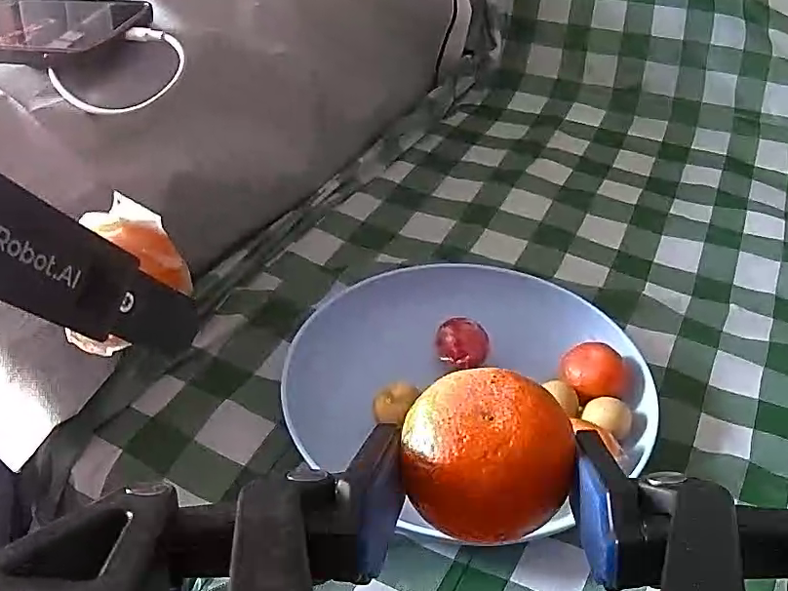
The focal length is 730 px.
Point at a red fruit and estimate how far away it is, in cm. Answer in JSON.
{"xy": [461, 343], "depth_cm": 39.9}
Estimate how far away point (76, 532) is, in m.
0.076
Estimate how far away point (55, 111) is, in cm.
32.9
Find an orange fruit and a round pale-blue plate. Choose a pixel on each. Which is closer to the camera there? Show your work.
Orange fruit: pixel (489, 453), depth ~ 12.5 cm
Round pale-blue plate: pixel (364, 339), depth ~ 40.9 cm
Compare the depths: 12.5 < 40.9
Answer: orange fruit
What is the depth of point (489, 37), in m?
0.680
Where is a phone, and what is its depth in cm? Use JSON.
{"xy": [1, 31], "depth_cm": 35.4}
